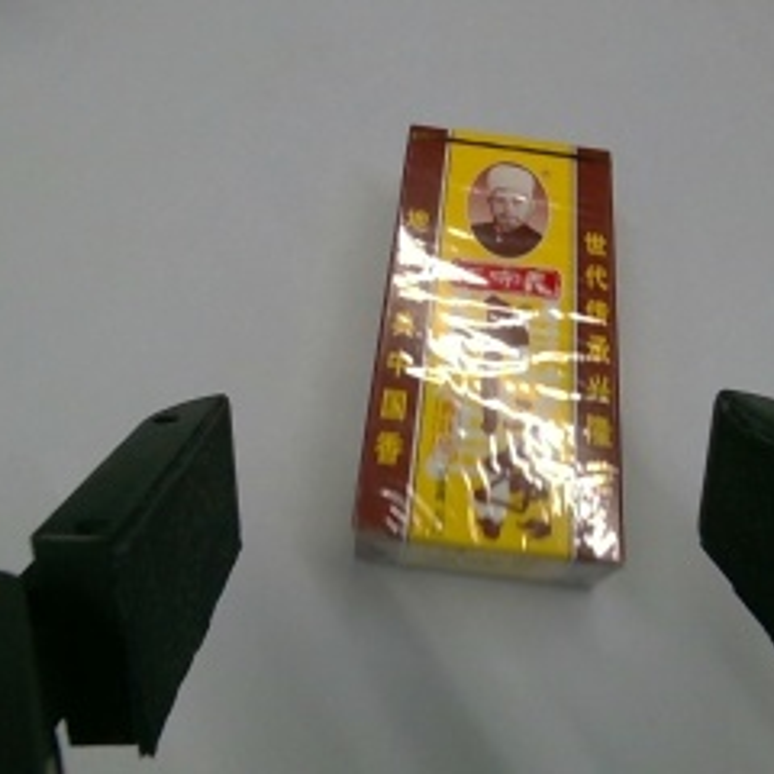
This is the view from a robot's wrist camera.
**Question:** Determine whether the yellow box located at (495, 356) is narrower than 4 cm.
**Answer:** No.

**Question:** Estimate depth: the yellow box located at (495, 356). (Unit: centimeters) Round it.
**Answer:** 17 cm.

